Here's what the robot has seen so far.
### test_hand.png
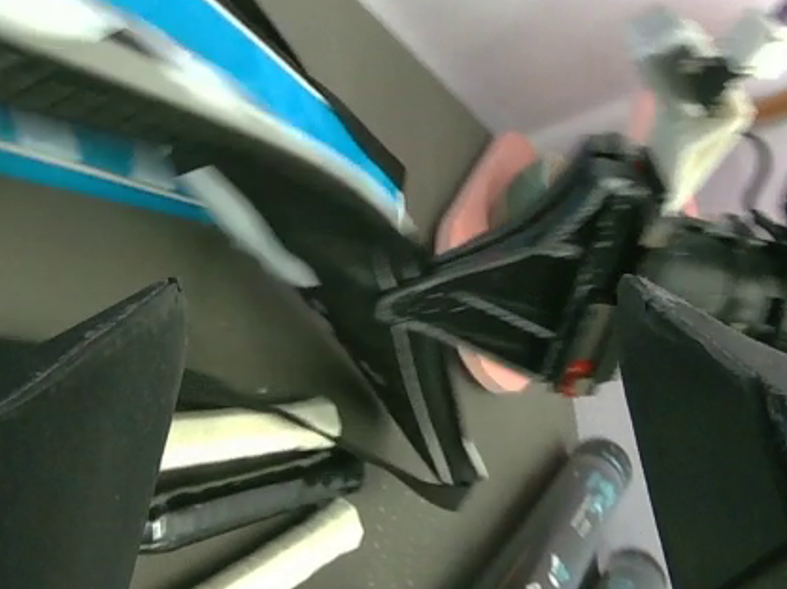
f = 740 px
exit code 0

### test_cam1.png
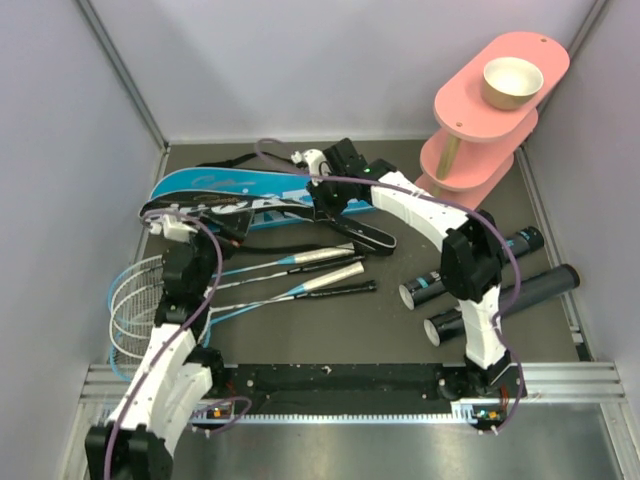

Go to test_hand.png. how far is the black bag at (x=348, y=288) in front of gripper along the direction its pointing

11 centimeters.

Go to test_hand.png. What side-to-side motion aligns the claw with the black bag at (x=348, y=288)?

Left by 2 centimeters.

